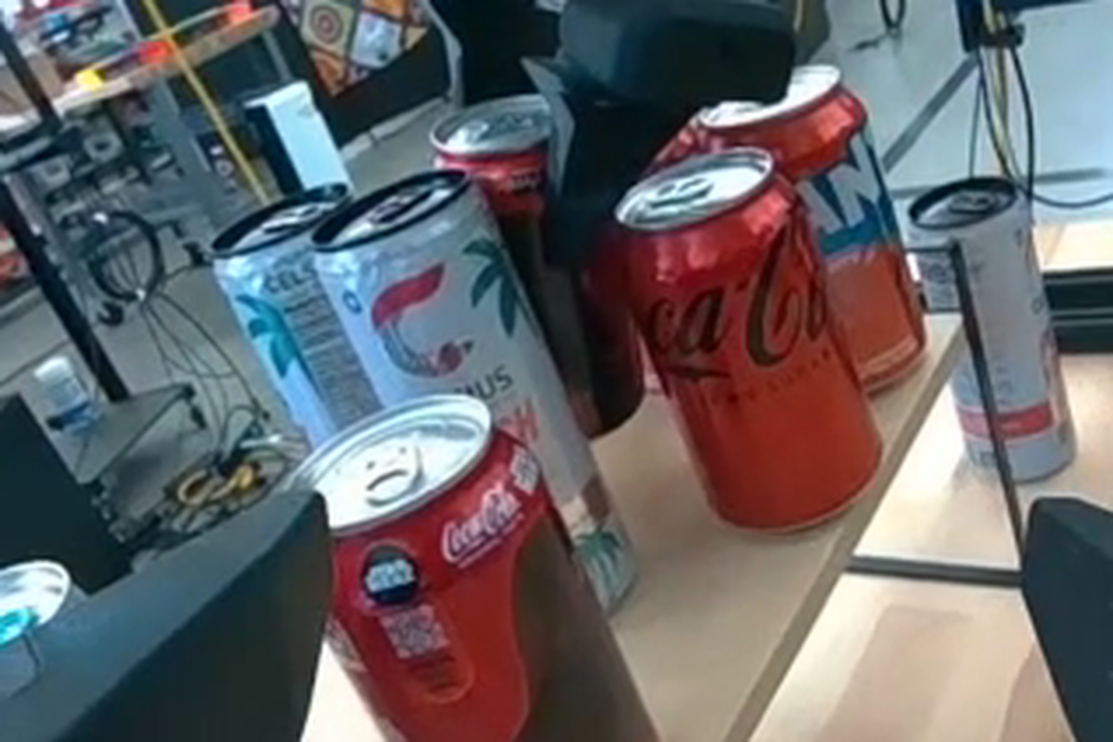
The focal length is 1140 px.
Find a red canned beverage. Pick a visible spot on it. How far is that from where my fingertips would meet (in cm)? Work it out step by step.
Where the fingertips would meet: at (682, 545), depth ≈ 11.0 cm
Red canned beverage: at (470, 635), depth ≈ 25.6 cm
Ahead = object depth - fingertip depth = 25.6 - 11.0 = 14.6 cm
Right of the fingertips ≈ -3.4 cm
Down from the fingertips ≈ 4.6 cm
Straight-line distance = sqrt(ahead^2 + right^2 + down^2) = sqrt(14.6^2 + (-3.4)^2 + 4.6^2) = 15.7 cm
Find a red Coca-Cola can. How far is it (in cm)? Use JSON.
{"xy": [719, 246], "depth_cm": 35.0}
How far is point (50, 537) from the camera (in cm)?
249.1
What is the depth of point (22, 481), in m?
2.46
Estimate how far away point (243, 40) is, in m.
4.05
